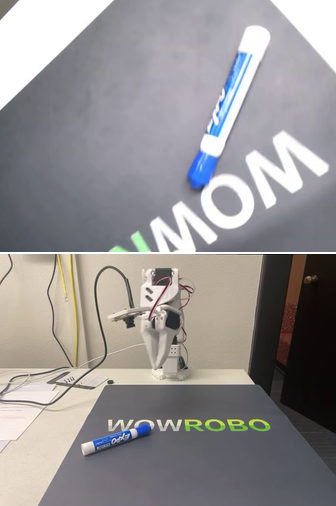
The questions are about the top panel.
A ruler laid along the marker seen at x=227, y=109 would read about 12 centimetres.
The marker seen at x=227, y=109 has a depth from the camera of 17 centimetres.
